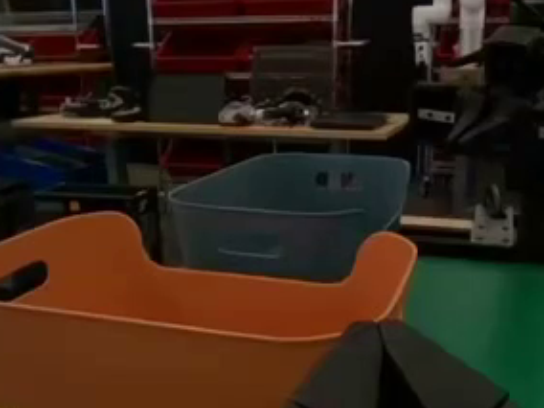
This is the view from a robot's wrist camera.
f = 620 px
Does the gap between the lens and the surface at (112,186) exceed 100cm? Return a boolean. True
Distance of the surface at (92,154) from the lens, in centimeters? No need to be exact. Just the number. 349
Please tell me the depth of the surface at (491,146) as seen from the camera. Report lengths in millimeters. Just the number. 544
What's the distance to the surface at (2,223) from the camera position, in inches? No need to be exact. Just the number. 107
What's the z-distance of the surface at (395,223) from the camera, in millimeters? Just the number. 606
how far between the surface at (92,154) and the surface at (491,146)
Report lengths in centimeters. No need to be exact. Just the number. 317
